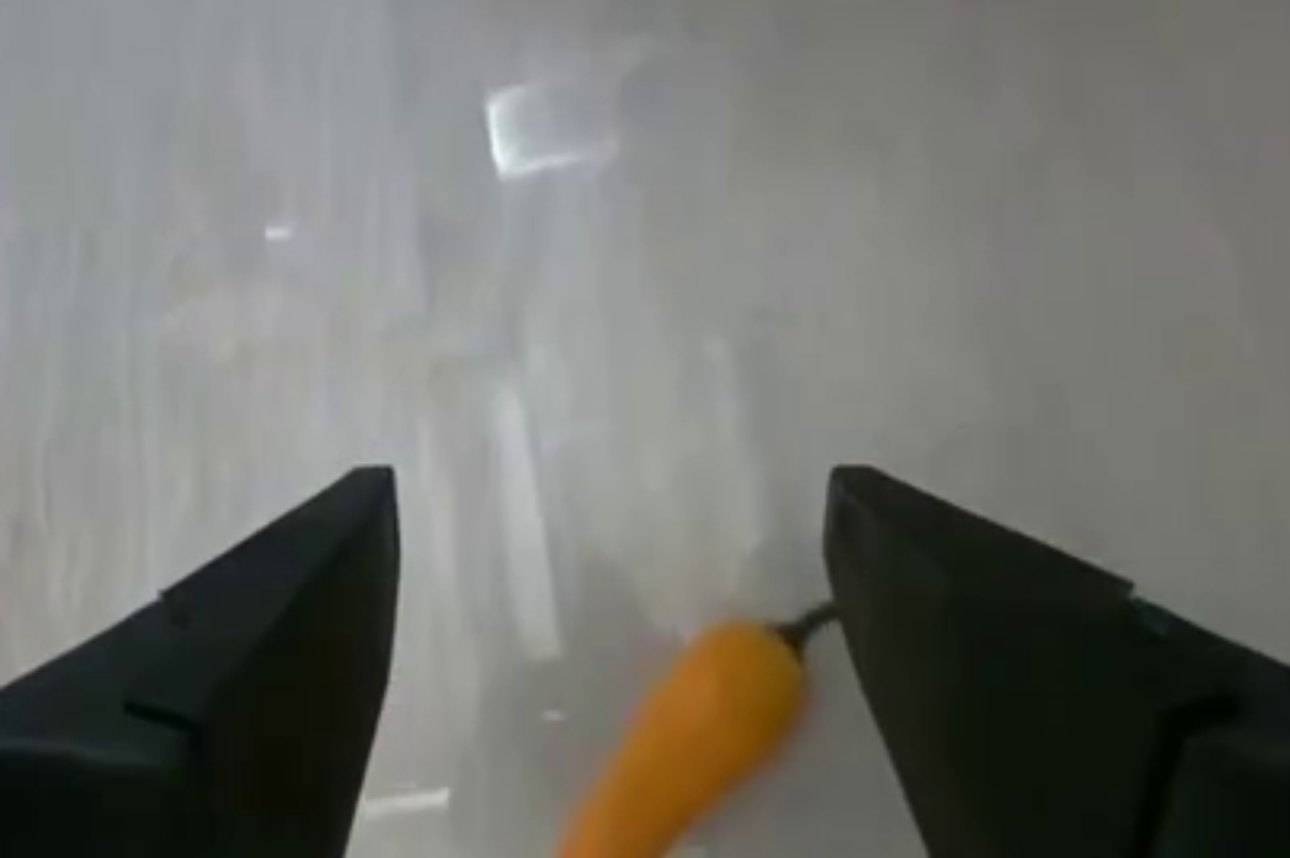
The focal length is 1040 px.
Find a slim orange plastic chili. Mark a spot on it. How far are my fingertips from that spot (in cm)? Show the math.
Where the fingertips would meet: at (623, 533), depth: about 11.0 cm
Slim orange plastic chili: at (673, 763), depth: about 13.9 cm
Ahead = object depth - fingertip depth = 13.9 - 11.0 = 2.9 cm
Right of the fingertips: about 1.0 cm
Down from the fingertips: about 3.6 cm
Straight-line distance = sqrt(ahead^2 + right^2 + down^2) = sqrt(2.9^2 + 1.0^2 + 3.6^2) = 4.7 cm
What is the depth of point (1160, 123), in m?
0.150
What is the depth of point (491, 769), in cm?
15.1
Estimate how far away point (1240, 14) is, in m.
0.150
